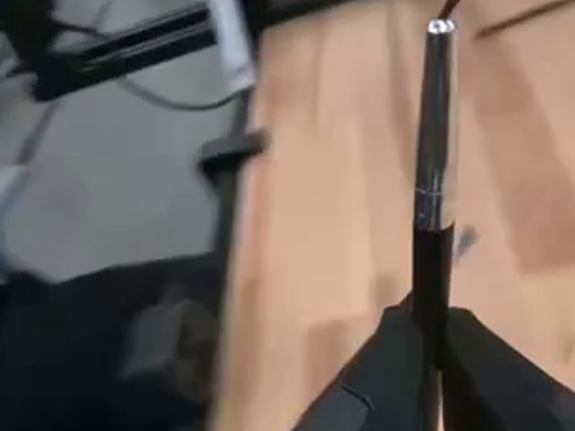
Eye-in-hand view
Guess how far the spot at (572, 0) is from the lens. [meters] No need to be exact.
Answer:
0.50 m.
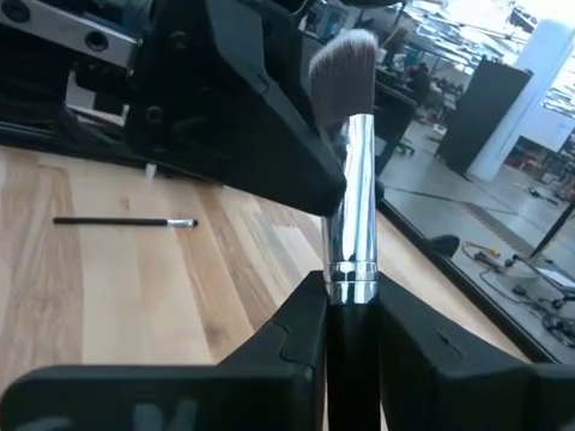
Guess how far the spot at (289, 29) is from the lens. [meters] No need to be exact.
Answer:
0.14 m.
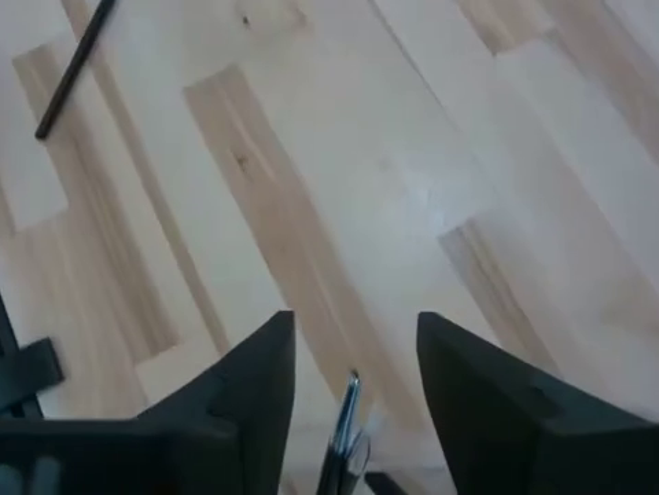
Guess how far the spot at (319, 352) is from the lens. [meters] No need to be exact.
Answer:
0.24 m.
